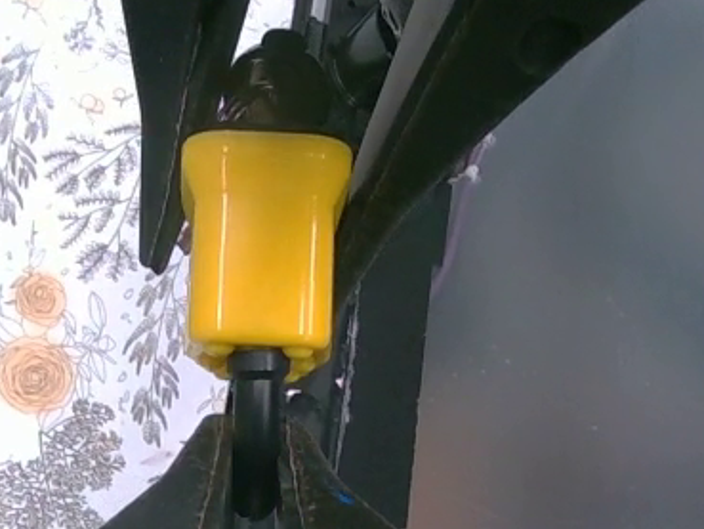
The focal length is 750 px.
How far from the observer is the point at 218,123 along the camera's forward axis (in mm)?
127

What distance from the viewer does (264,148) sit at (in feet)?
0.392

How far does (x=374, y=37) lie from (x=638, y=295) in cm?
31.0

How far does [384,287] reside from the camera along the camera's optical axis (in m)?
0.498

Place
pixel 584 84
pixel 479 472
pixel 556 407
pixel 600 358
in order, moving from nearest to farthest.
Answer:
pixel 479 472 < pixel 556 407 < pixel 600 358 < pixel 584 84

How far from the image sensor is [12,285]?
1.232 feet

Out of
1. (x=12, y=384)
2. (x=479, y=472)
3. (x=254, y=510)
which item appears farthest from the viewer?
(x=479, y=472)

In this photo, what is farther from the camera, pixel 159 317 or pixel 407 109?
pixel 159 317

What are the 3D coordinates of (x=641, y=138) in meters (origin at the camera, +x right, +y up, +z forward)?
(0.245, 0.106, 0.684)

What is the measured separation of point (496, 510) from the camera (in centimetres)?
50.3

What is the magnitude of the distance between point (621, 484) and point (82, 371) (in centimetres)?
40.6

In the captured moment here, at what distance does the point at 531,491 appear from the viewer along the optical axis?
0.522 meters

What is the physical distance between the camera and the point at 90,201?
1.346 feet

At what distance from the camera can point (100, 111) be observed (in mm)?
428

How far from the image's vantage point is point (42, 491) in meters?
0.356

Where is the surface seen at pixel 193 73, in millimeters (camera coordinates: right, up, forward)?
(-25, 30, 120)

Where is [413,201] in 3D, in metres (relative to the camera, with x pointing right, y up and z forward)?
(0.010, 0.010, 0.132)

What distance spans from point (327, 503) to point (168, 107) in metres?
0.068

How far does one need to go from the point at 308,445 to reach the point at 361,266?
0.127 ft

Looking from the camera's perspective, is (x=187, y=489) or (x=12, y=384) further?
(x=12, y=384)

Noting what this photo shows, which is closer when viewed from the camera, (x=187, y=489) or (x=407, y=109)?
(x=187, y=489)

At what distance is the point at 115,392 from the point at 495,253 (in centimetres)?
29.7
